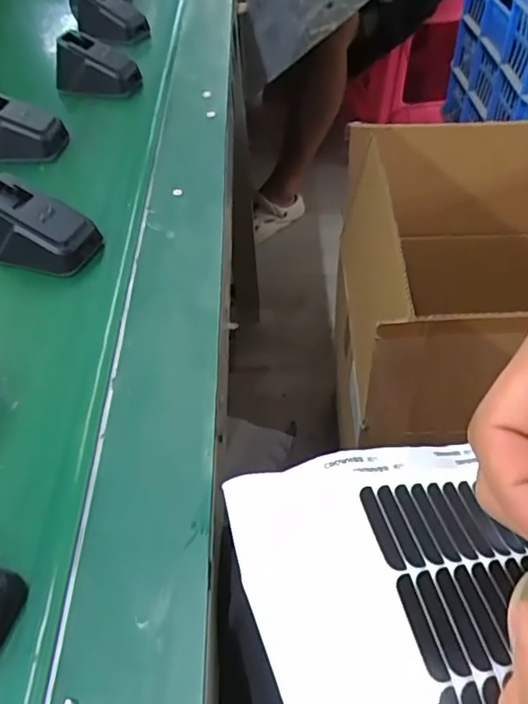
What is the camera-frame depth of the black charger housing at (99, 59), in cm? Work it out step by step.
Opposite edges: (56, 73), (141, 73)
True span across the view ≈ 7.5 cm
Apparent span = 141 − 56 = 85 px
Focal length ≈ 570 px
Distance from the camera = focal length × true span ÷ apparent span = 570 × 7.5 ÷ 85 = 50.3 cm
